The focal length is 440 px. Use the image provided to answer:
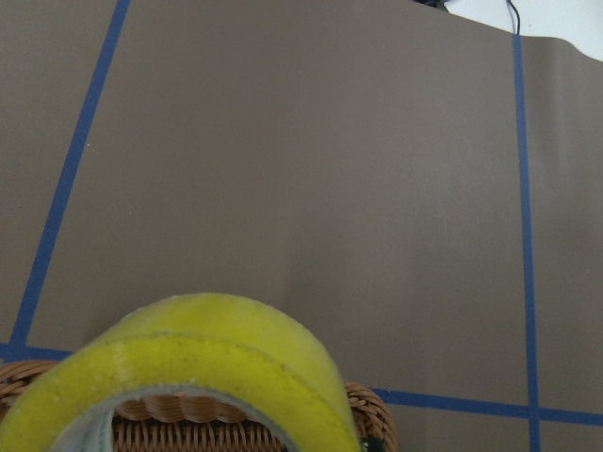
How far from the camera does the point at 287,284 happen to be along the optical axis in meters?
0.35

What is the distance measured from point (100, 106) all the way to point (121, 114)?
17 millimetres

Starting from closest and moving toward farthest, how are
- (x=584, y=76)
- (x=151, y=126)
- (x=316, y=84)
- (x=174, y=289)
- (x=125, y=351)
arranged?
1. (x=125, y=351)
2. (x=174, y=289)
3. (x=151, y=126)
4. (x=316, y=84)
5. (x=584, y=76)

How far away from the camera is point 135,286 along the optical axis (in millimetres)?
324

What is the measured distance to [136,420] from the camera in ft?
0.93

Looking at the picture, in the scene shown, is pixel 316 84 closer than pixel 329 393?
No

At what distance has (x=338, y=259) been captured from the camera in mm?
369

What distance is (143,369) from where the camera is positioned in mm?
98

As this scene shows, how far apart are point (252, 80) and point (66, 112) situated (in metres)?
0.16

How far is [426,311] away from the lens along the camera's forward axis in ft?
1.23

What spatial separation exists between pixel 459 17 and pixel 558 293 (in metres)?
0.31

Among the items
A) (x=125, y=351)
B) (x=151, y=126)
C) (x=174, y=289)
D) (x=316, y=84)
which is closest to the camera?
(x=125, y=351)

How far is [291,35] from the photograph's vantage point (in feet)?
1.39

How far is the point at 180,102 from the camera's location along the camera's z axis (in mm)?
375

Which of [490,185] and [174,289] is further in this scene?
[490,185]

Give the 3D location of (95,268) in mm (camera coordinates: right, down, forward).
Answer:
(-151, 30, 321)

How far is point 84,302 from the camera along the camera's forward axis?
0.31 meters

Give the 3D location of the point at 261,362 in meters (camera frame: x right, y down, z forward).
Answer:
(-0.010, 0.032, 0.104)

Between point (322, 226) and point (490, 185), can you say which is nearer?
point (322, 226)

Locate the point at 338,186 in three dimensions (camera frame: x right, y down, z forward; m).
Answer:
(0.033, -0.036, 0.389)

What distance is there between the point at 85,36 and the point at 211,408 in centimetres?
32.0

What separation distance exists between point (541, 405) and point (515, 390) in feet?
0.09

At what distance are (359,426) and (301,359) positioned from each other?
18.9 centimetres
